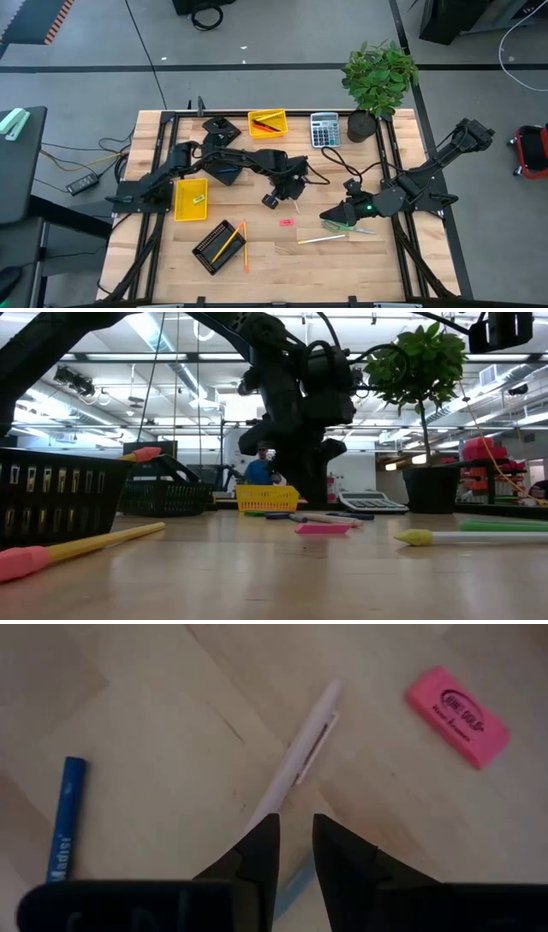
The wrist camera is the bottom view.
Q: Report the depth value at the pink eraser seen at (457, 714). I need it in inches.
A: 5.0
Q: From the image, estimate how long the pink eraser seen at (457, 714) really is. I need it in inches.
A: 2.0
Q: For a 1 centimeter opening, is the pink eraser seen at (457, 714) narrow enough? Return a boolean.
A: False
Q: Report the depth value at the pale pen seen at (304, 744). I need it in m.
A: 0.132
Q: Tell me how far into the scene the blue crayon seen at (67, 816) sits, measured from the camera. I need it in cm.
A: 12.8
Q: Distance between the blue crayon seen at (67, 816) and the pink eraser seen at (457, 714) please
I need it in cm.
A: 18.6
